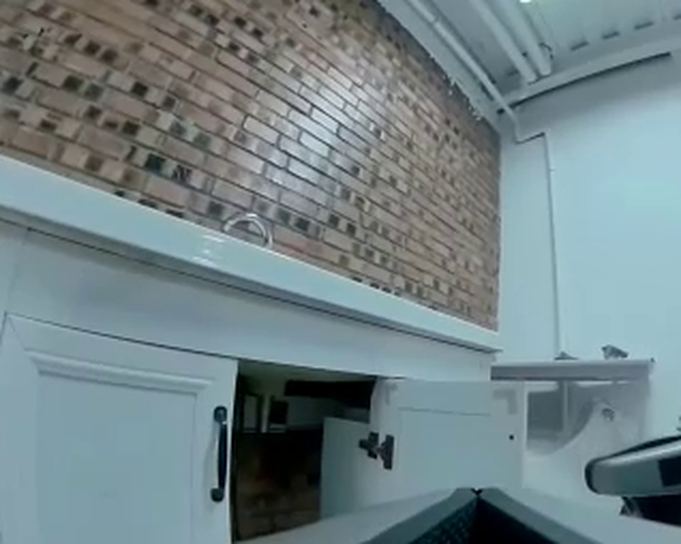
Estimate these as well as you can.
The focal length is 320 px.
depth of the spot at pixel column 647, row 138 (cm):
117.6
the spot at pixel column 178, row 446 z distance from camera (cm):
38.6
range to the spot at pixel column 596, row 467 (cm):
14.4
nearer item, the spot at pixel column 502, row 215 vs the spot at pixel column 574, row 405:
spot at pixel column 574, row 405
